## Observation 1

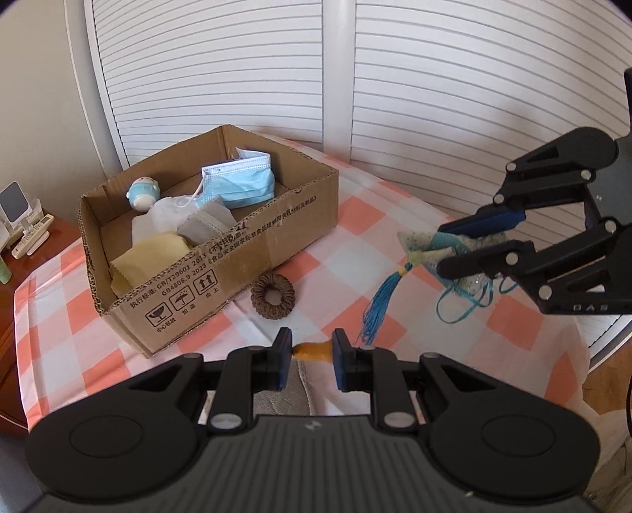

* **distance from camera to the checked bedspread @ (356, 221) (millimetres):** 350
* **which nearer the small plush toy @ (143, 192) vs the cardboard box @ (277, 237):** cardboard box
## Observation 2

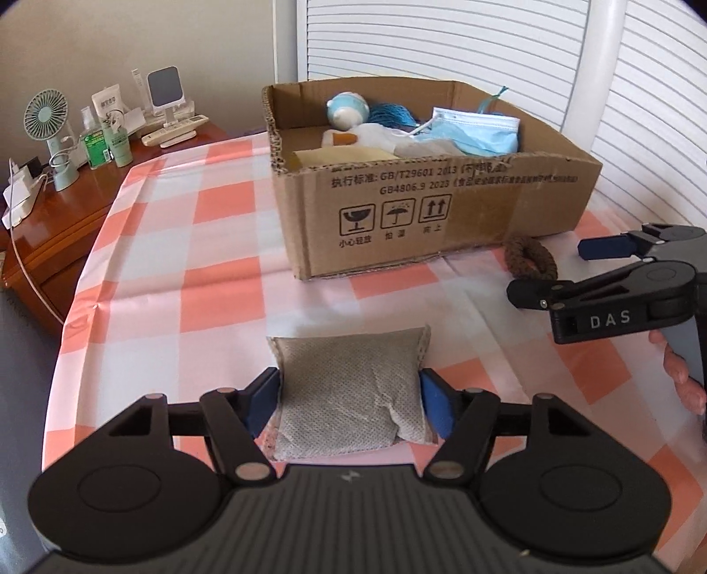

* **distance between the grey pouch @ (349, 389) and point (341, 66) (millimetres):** 811
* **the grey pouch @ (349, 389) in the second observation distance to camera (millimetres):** 141
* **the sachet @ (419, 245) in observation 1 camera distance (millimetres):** 176
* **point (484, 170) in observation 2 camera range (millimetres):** 174
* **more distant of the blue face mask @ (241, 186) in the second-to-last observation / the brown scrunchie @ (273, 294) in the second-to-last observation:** blue face mask
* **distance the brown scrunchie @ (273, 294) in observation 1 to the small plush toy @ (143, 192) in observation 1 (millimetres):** 227
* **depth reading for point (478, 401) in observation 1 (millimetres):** 61
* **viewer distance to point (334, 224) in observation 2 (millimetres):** 176
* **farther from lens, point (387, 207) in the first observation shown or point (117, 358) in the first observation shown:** point (387, 207) in the first observation shown
